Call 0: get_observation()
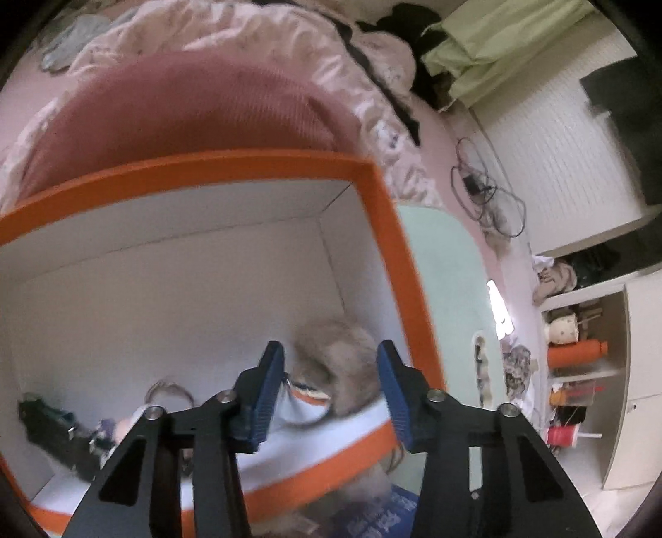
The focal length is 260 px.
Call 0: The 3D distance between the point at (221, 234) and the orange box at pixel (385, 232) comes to 3.4 in.
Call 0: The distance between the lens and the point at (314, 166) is 4.1 in.
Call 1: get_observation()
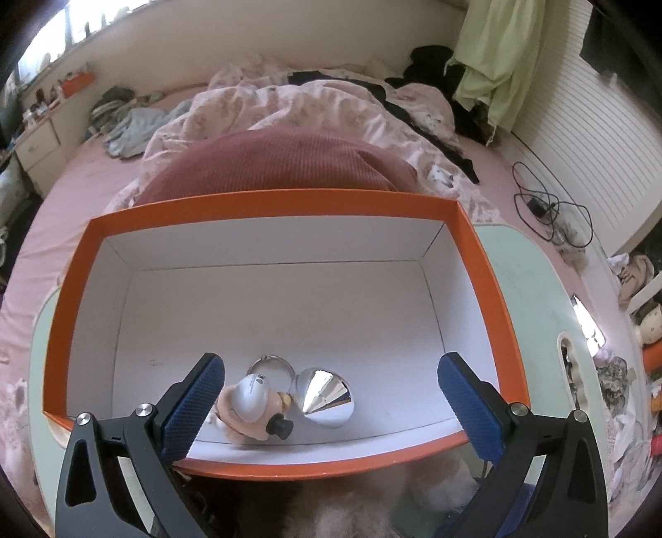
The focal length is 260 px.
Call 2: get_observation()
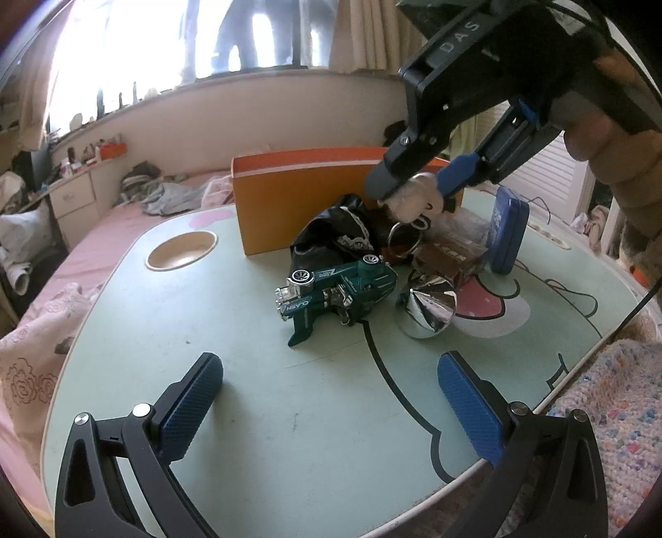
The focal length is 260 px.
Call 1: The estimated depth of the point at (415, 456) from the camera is 2.7 in.
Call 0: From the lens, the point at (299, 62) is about 11.5 in away.
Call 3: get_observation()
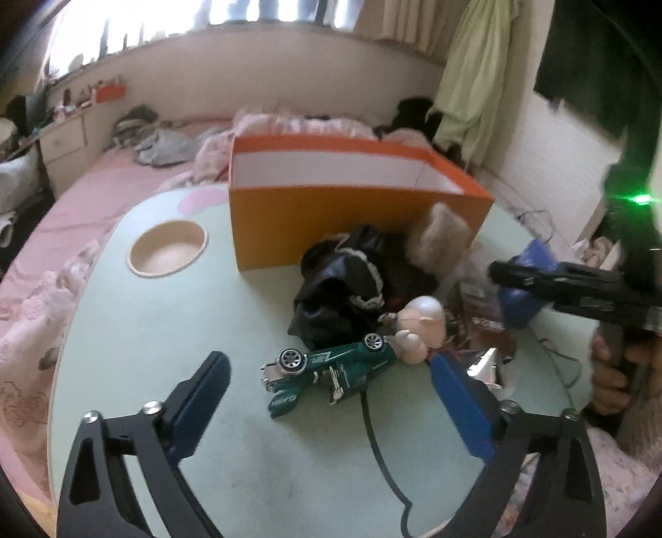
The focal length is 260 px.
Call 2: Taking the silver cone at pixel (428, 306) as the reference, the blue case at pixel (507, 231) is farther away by 1.2 in.
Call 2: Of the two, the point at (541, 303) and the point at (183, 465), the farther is the point at (541, 303).
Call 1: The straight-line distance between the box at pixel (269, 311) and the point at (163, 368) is 3.2 in.
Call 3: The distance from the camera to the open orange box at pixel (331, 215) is 6.4 in.
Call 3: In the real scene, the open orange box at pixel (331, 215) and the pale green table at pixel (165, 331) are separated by 5.1 in, point to point.
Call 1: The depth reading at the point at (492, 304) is 4.1 in.
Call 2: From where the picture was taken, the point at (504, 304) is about 5.9 in away.
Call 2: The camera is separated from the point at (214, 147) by 46.5 in.
